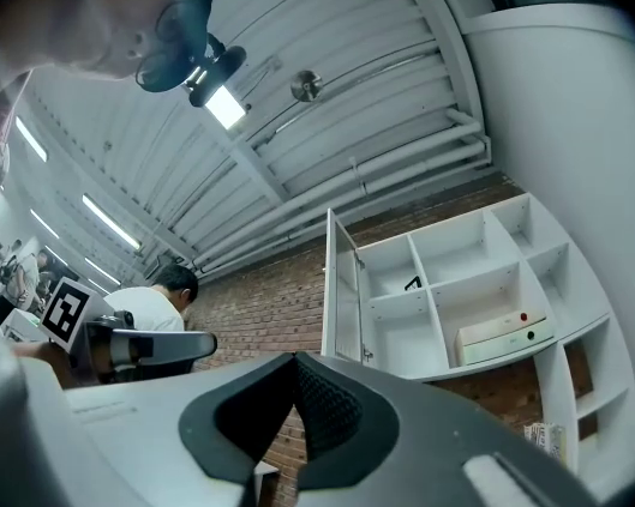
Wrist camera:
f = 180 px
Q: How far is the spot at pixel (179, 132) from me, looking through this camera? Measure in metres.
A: Maybe 1.299 metres.
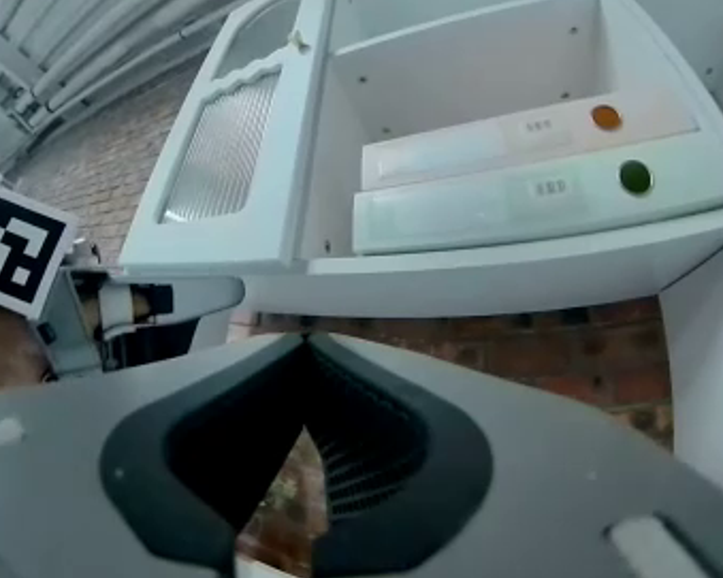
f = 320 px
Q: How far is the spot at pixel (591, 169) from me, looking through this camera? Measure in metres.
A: Maybe 0.217 metres.
